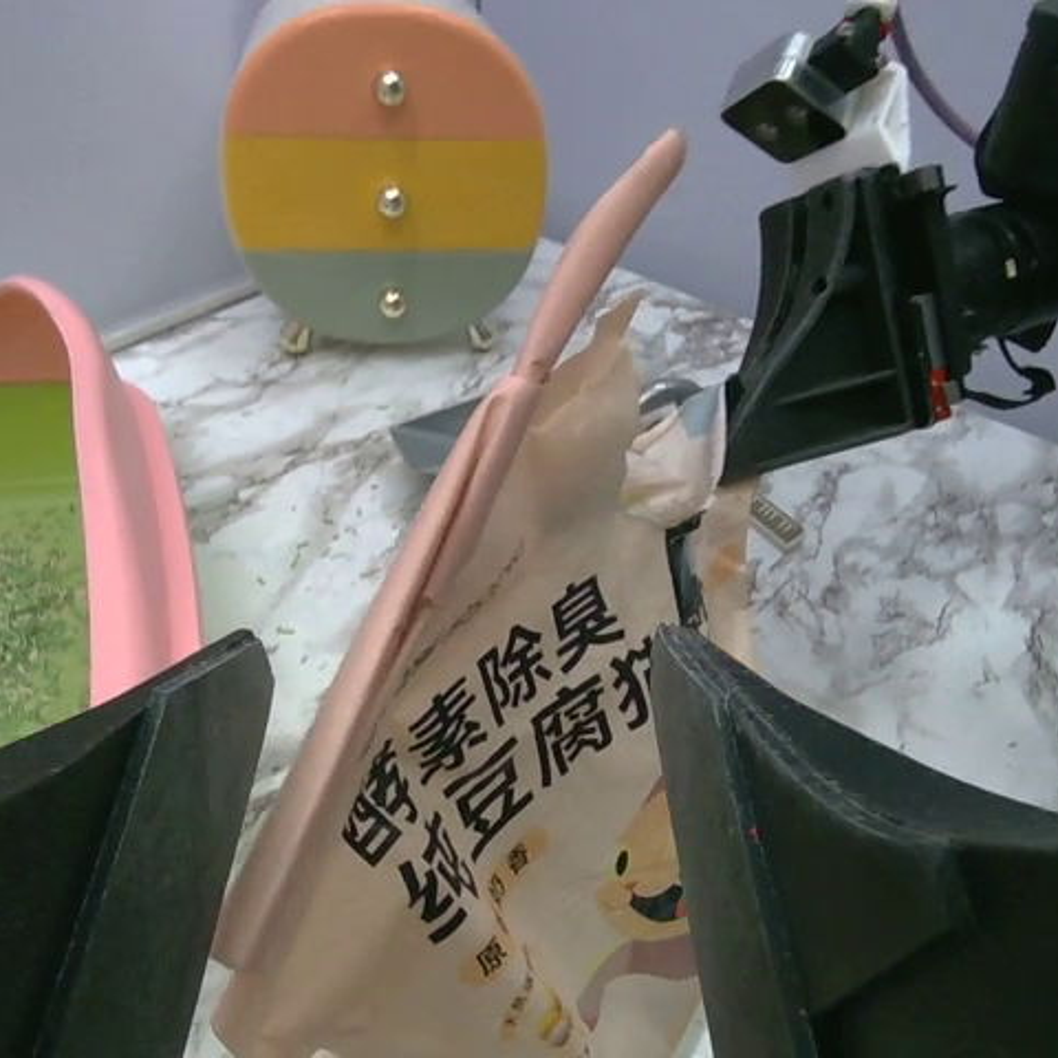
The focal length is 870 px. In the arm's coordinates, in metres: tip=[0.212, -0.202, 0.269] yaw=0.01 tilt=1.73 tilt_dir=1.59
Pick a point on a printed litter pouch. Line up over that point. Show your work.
Printed litter pouch: pixel (499, 913)
Where the gripper would land: (445, 879)
Offset right in the image ~ 0.015 m
Offset up in the image ~ 0.005 m, after correcting for the viewing angle (in raw pixels, the point is below the landing spot)
Image right, in the arm's axes = (cos(yaw), sin(yaw)) = (cos(0.01), sin(0.01)) = (1.000, 0.010)
Image up, in the arm's axes = (-sin(yaw), cos(yaw)) = (-0.010, 1.000)
Move = offset right * image right + offset up * image up = 0.015 * (1.000, 0.010) + 0.005 * (-0.010, 1.000) = (0.015, 0.005) m
Goal = tip + move = (0.212, -0.202) + (0.015, 0.005) = (0.227, -0.197) m
Length of the move = sqrt(0.015**2 + 0.005**2) = 0.016 m
Lined up already (within 0.02 m)? 0.016 < 0.02, so yes
